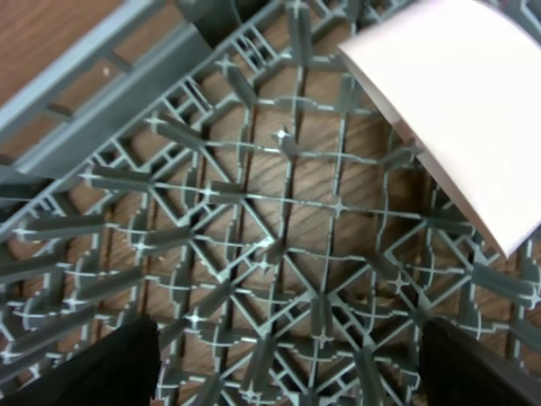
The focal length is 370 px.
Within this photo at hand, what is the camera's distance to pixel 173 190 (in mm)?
301

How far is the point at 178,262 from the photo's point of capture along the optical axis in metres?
0.30

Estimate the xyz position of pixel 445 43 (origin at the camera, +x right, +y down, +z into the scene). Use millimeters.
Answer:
(62, -56, 125)

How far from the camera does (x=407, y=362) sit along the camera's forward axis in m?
0.27

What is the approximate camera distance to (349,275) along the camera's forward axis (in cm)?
28.1

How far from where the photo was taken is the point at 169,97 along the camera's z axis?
29.9cm

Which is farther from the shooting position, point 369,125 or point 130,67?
point 369,125

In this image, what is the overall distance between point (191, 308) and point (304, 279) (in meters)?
0.10

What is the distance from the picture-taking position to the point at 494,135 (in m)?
0.12

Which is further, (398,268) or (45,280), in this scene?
(45,280)

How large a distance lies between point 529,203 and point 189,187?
228 mm

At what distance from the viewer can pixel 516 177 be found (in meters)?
0.12

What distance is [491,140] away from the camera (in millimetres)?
119

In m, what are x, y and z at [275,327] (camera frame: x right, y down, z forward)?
(0.004, 0.098, 0.288)

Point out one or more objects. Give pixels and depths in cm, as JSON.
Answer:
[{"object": "white cup", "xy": [472, 113], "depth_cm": 11.9}]

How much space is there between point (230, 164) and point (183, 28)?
0.10 meters

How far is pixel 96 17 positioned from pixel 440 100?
0.32m

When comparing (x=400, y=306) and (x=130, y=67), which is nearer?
(x=130, y=67)
